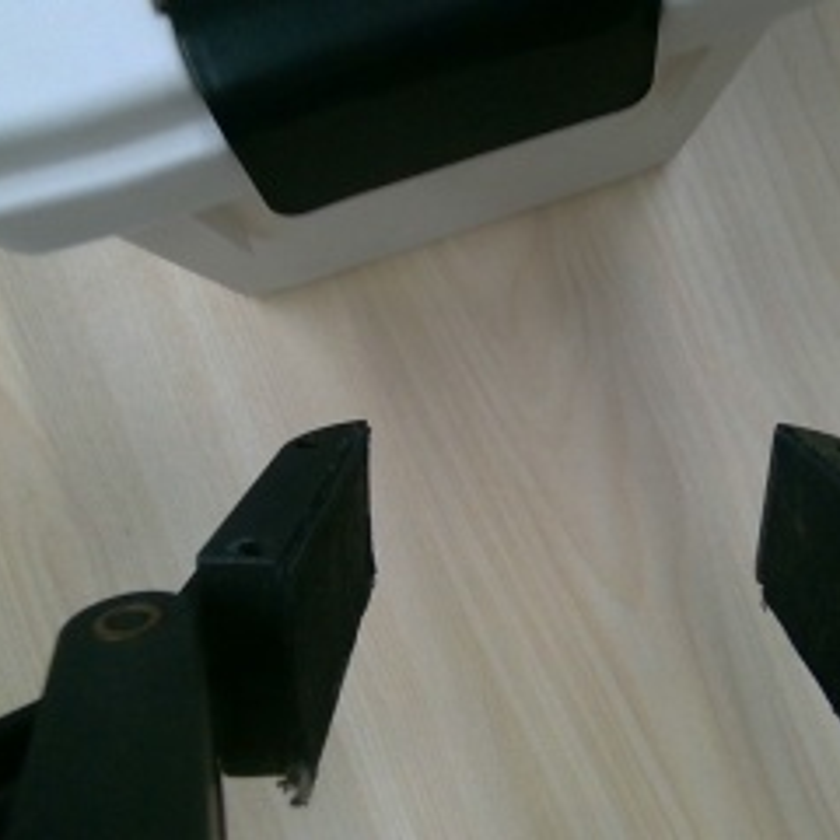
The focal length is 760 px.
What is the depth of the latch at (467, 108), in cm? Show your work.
Actual size ≈ 6.6 cm
Edge pixels: (208, 108), (628, 108)
Apparent size = 628 - 208 = 420 px
Depth = focal length · actual size / apparent size = 760 · 6.6 / 420 = 11.9 cm
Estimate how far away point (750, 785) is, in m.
0.246
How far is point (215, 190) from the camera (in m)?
0.123
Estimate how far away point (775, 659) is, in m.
0.247
